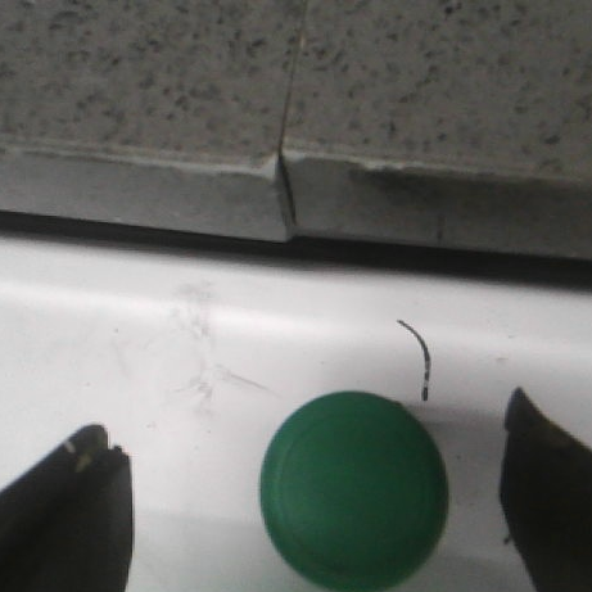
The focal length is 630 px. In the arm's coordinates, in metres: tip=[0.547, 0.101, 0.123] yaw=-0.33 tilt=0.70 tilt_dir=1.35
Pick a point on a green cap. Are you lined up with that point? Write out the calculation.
Green cap: pixel (356, 491)
Spot straight below the gripper: (322, 472)
Error right in the image ≈ 0.007 m
Error up in the image ≈ -0.004 m
Image right, in the arm's axes = (cos(yaw), sin(yaw)) = (cos(-0.33), sin(-0.33)) = (0.946, -0.324)
Image up, in the arm's axes = (-sin(yaw), cos(yaw)) = (0.324, 0.946)
Move = error right * image right + error up * image up = 0.007 * (0.946, -0.324) + (-0.004) * (0.324, 0.946) = (0.005, -0.006) m
New position = tip + move = (0.547, 0.101) + (0.005, -0.006) = (0.552, 0.095) m
Length of the move = sqrt(0.005^2 + (-0.006)^2) = 0.008 m
Lined up (within 0.02 m)? 0.008 < 0.02, so yes
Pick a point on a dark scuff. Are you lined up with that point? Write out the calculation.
Dark scuff: pixel (426, 358)
Spot straight below the gripper: (322, 472)
Error right in the image ≈ 0.030 m
Error up in the image ≈ 0.041 m
Image right, in the arm's axes = (cos(yaw), sin(yaw)) = (cos(-0.33), sin(-0.33)) = (0.946, -0.324)
Image up, in the arm's axes = (-sin(yaw), cos(yaw)) = (0.324, 0.946)
Move = error right * image right + error up * image up = 0.030 * (0.946, -0.324) + 0.041 * (0.324, 0.946) = (0.042, 0.029) m
New position = tip + move = (0.547, 0.101) + (0.042, 0.029) = (0.589, 0.130) m
Length of the move = sqrt(0.042^2 + 0.029^2) = 0.051 m
Lined up (within 0.02 m)? 0.051 >= 0.02, so no
